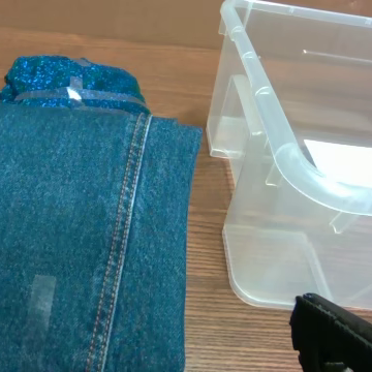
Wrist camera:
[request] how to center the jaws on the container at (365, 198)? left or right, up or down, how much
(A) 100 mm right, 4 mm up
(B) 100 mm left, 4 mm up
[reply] (A) 100 mm right, 4 mm up
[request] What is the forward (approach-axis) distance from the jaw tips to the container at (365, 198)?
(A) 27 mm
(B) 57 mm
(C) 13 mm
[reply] (B) 57 mm
